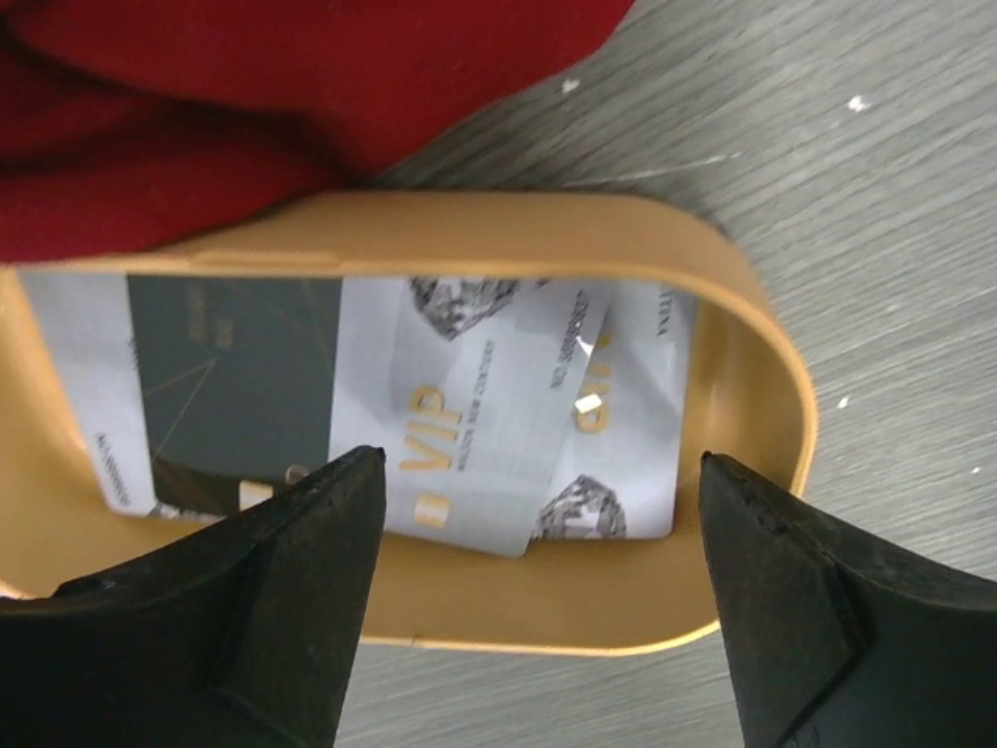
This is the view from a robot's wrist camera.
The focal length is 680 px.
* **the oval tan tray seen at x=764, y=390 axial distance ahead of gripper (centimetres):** 0.9
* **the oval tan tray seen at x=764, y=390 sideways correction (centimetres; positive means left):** -4.8
